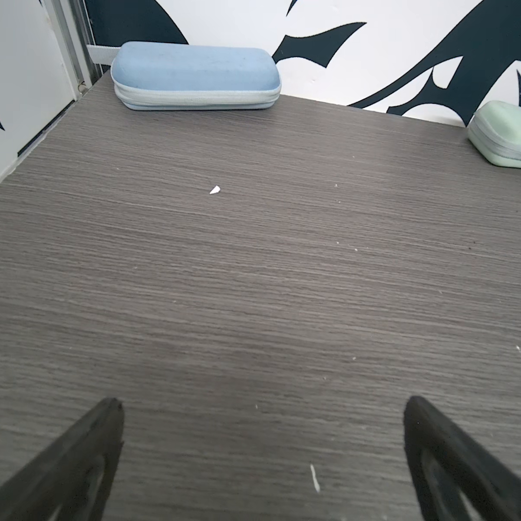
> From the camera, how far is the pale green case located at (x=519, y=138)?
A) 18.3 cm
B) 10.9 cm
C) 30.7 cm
C
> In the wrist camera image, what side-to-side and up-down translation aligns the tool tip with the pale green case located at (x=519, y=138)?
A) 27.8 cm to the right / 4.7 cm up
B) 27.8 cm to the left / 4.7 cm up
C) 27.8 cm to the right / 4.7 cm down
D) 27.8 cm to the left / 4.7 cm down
A
